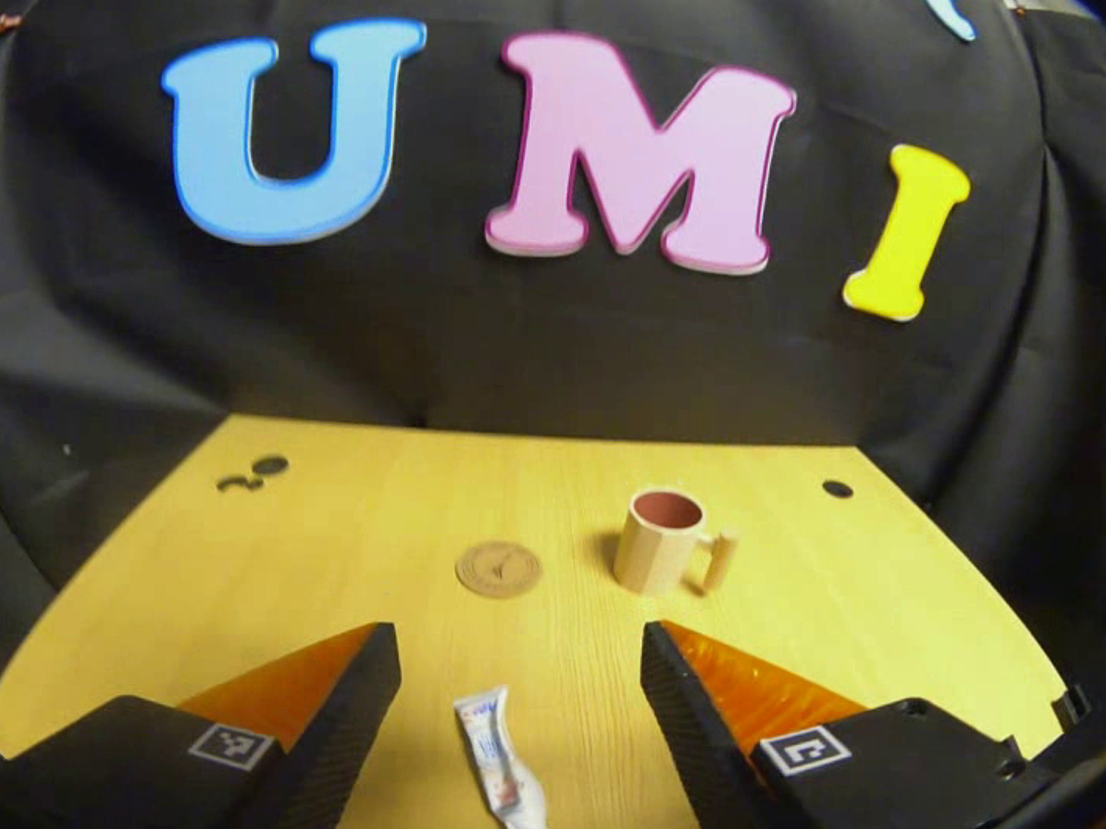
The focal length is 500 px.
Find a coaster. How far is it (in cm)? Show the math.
Location: (497, 567)
Endpoints: (455, 570), (541, 570)
Size in pixels = 541 − 455 = 86 px
Actual size ≈ 9.0 cm
Depth = focal length × actual size / size in pixels = 500 × 9.0 / 86 = 52.3 cm
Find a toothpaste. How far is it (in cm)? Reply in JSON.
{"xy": [500, 781], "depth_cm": 26.4}
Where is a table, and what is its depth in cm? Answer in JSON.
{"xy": [279, 569], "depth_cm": 45.2}
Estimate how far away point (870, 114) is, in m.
0.421
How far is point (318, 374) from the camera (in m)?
0.660
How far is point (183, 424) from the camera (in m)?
0.662
